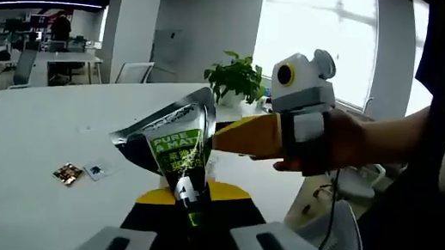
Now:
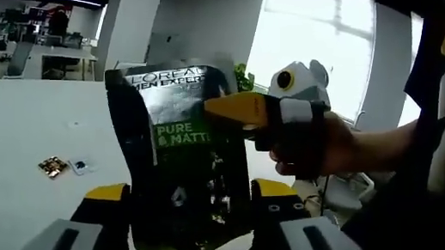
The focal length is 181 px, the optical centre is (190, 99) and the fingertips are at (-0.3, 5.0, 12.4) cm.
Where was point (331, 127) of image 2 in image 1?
[338, 124]
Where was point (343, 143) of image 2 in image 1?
[351, 137]
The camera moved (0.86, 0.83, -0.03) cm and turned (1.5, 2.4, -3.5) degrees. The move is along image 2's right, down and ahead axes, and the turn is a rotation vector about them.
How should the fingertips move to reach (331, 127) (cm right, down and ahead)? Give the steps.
Same point in image 1: (338, 124)
Lens distortion: too large to triangulate
Depth ≈ 14.8 cm
Right of the camera ≈ 14.9 cm
Down from the camera ≈ 3.0 cm
From the fingertips = (right, down, depth) − fingertips = (14.9, 3.0, 14.8) − (-0.3, 5.0, 12.4) = (15.2, -2.0, 2.4) cm
Between the fingers? no
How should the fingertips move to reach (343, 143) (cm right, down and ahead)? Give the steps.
Same point in image 1: (351, 137)
Lens distortion: too large to triangulate
Depth ≈ 14.2 cm
Right of the camera ≈ 16.8 cm
Down from the camera ≈ 4.8 cm
From the fingertips = (right, down, depth) − fingertips = (16.8, 4.8, 14.2) − (-0.3, 5.0, 12.4) = (17.1, -0.2, 1.8) cm
Between the fingers? no
